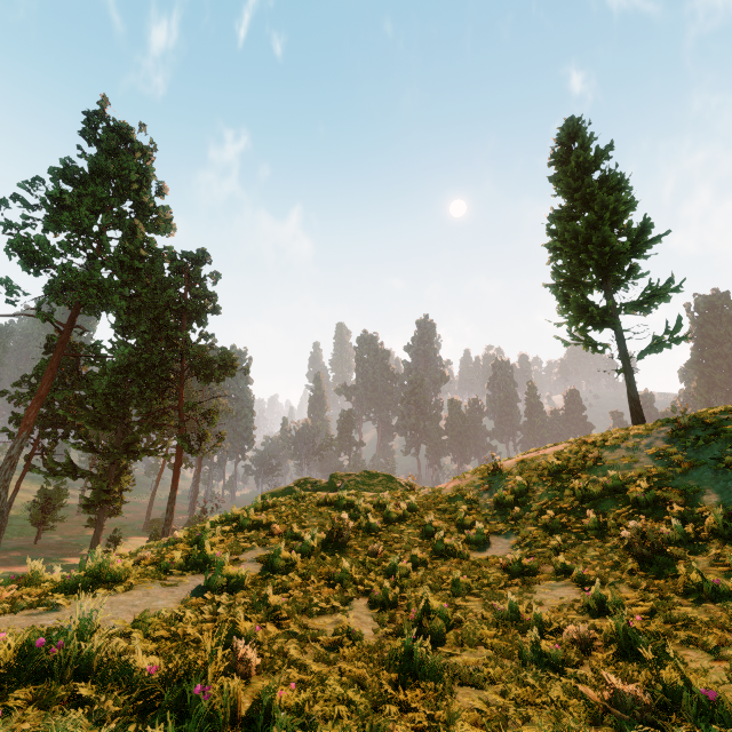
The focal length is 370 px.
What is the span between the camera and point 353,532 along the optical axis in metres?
10.2

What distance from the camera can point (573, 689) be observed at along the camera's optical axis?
3.46 meters

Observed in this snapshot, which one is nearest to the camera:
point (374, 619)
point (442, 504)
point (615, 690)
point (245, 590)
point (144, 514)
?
point (615, 690)

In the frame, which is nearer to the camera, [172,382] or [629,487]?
[629,487]

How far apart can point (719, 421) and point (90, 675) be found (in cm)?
1515

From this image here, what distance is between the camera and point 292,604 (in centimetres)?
511

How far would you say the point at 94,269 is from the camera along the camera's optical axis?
33.0m

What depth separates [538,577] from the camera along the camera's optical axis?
719cm

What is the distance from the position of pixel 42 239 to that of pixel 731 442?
131 feet

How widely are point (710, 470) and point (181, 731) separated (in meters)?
11.8

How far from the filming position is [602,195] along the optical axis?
57.2 feet

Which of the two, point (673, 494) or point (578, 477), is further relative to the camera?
point (578, 477)

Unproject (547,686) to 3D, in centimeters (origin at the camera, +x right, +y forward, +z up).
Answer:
(178, 359, -315)

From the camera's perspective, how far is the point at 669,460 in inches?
405

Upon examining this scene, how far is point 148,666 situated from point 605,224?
66.4 ft

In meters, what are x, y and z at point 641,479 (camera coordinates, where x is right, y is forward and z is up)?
(7.52, 10.01, -3.11)

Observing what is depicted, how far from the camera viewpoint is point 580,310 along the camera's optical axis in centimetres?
1587

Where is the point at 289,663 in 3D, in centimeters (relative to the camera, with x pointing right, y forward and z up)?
(-75, 362, -295)

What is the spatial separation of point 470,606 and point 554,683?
8.25ft

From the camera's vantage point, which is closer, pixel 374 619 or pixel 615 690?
pixel 615 690

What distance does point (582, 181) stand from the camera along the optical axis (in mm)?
18469

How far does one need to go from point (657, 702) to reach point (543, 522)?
7.20 m

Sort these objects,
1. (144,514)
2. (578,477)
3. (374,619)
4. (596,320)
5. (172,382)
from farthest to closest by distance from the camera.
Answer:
(144,514)
(172,382)
(596,320)
(578,477)
(374,619)
